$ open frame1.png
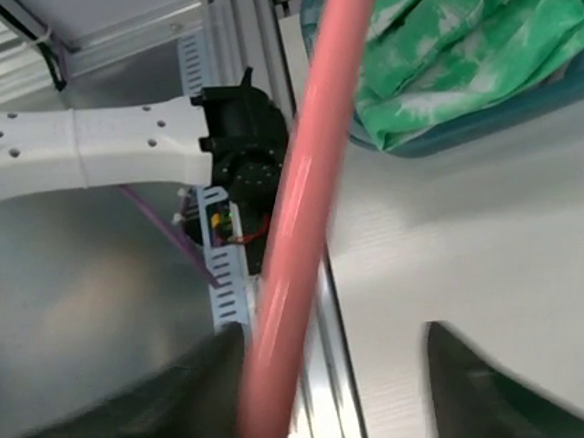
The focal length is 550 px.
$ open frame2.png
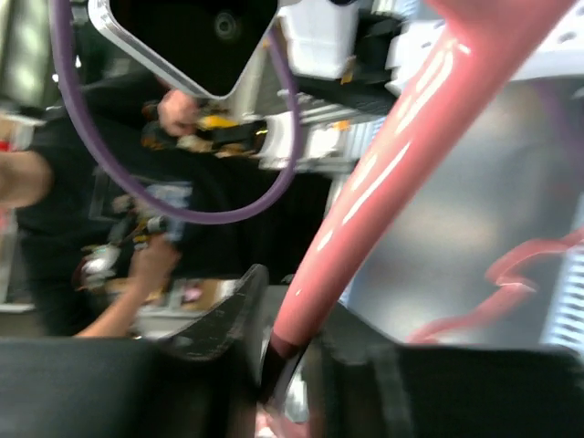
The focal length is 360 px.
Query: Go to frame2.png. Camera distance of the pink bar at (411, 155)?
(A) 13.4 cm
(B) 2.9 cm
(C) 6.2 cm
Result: C
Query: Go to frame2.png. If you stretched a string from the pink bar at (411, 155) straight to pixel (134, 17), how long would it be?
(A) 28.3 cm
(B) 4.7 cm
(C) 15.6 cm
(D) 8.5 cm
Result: D
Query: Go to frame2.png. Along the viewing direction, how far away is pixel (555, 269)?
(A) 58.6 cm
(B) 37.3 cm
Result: B
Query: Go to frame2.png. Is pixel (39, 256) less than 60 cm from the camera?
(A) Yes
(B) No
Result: B
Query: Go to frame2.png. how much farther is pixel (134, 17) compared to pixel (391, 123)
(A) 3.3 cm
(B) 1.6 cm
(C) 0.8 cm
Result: A
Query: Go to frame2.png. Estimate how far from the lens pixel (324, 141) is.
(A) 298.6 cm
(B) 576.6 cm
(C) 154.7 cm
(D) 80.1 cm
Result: D
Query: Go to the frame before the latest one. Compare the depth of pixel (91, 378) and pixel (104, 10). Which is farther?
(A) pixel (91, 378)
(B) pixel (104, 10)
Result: B
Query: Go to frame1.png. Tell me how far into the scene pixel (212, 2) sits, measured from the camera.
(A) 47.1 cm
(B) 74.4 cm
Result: B
